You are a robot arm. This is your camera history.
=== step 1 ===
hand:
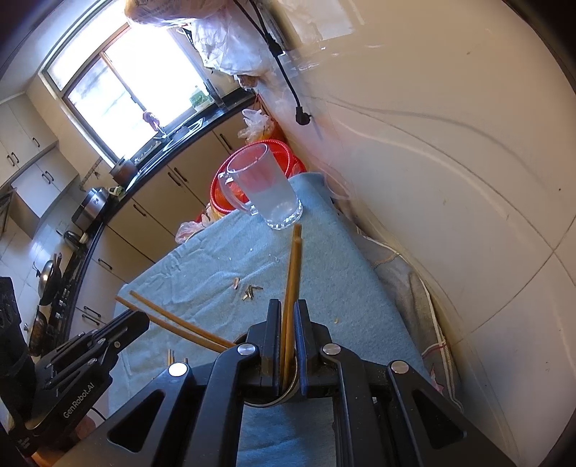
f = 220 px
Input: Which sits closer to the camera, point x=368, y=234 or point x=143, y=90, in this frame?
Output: Point x=368, y=234.
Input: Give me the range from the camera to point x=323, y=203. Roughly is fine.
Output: ~42 centimeters.
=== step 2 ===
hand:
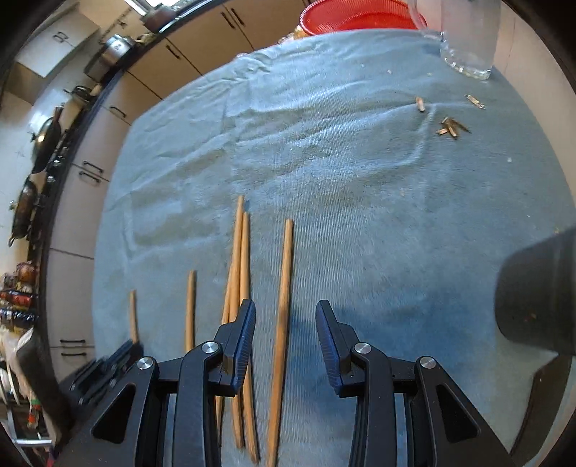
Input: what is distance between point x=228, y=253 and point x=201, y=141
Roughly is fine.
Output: ~16 centimeters.
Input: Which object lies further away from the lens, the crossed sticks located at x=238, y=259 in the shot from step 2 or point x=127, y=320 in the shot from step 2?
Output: Point x=127, y=320 in the shot from step 2.
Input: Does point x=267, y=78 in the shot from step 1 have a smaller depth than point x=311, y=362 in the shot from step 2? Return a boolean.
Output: False
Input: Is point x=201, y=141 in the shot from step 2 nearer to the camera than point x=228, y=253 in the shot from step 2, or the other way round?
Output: Point x=228, y=253 in the shot from step 2.
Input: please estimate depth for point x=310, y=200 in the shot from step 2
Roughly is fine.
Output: ~17 centimeters.
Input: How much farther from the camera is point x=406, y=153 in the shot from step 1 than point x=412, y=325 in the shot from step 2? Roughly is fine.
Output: 11 centimeters.
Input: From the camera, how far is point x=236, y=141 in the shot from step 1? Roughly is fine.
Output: ~126 centimeters.
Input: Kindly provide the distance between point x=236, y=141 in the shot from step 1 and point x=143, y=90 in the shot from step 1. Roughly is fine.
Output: ~110 centimeters.
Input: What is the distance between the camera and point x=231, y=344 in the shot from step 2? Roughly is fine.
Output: ~8 centimeters.
